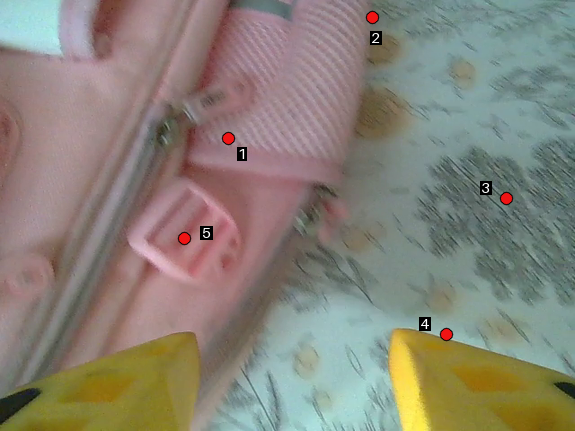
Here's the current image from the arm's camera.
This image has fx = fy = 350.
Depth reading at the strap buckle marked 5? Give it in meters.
0.131
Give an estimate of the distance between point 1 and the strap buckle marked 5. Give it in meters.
0.043
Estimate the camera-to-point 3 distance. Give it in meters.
0.168
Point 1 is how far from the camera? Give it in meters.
0.141
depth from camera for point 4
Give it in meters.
0.159
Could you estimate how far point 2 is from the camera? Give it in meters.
0.198
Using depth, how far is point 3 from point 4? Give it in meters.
0.072
